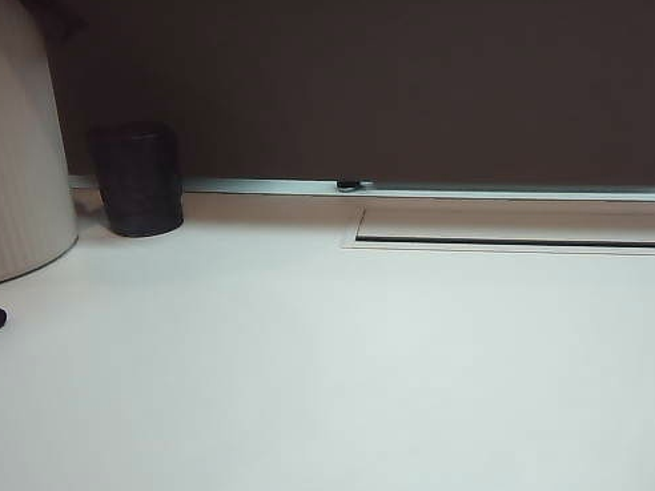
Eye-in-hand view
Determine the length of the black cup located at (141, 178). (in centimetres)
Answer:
around 10.9 cm
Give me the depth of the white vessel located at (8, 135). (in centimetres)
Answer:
Close to 46.6 cm.
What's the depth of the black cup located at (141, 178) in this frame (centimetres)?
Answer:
Approximately 56.9 cm.
